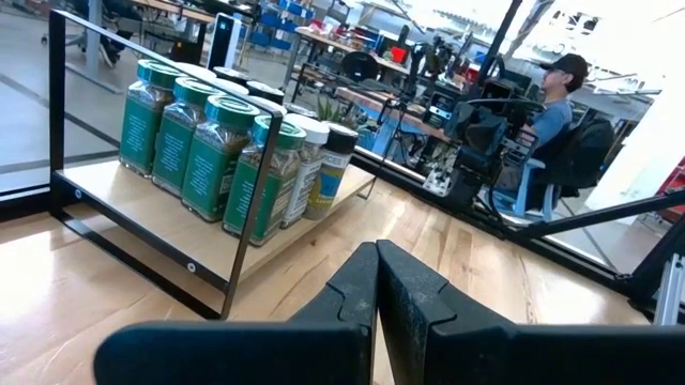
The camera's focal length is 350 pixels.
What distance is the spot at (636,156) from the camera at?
295.6 centimetres.
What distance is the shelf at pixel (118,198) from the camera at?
30.5 centimetres.
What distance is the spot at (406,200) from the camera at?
70.6 centimetres.
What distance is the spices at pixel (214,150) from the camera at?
29.0 centimetres.
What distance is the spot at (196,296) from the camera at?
29.3 centimetres.
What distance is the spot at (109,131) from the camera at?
228.8 centimetres.
